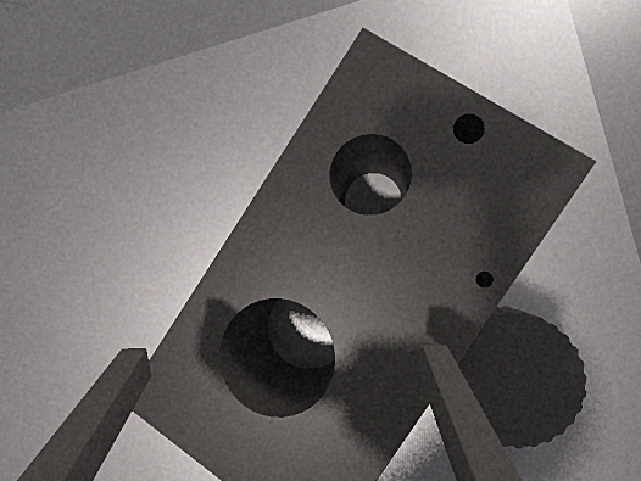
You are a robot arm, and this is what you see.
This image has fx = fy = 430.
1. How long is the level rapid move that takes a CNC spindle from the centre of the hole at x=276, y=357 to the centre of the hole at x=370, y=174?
7.3 centimeters
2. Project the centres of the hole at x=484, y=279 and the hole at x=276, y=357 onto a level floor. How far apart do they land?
7.7 centimeters
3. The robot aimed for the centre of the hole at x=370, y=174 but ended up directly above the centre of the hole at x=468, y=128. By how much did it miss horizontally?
3.7 centimeters
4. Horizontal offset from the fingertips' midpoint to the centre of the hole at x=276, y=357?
1.3 centimeters
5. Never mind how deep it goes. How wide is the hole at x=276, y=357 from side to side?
4.3 centimeters
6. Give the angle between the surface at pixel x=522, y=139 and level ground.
0 deg
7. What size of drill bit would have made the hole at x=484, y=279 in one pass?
0.6 centimeters
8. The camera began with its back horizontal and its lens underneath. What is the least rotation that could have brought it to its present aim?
8 deg
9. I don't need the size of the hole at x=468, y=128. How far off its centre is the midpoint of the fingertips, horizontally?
9.2 centimeters
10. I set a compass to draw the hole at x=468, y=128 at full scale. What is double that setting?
1.0 centimeters
